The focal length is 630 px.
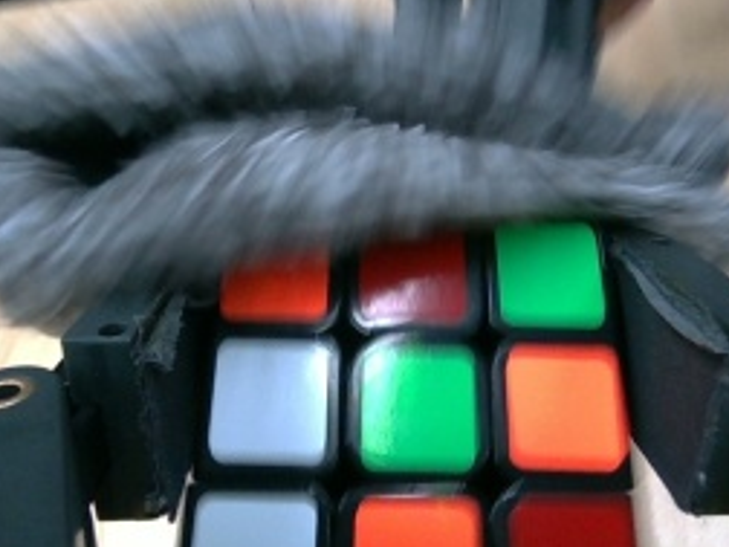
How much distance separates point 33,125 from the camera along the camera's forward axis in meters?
0.083

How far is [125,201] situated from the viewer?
0.082 metres

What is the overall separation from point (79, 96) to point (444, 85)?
5.2 centimetres

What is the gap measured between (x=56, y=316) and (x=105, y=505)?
0.025 metres

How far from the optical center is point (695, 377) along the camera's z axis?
68 mm

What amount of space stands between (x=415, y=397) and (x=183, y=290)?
0.034 meters

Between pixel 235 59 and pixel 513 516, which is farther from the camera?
pixel 235 59

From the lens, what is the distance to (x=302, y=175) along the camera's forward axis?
0.092m

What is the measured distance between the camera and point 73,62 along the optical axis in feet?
0.274

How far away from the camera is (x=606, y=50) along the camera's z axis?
12.20 inches

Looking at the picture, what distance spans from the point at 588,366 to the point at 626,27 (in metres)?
0.292

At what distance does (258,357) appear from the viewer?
84 mm

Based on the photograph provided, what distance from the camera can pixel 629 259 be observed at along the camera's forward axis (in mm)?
85

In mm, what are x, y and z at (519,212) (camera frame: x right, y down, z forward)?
(23, -9, 93)

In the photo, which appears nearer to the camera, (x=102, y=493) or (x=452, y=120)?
(x=102, y=493)

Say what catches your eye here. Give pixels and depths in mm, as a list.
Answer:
- puzzle cube (409, 415): 81 mm

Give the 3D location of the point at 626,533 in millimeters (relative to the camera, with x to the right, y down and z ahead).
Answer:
(31, 30, 72)
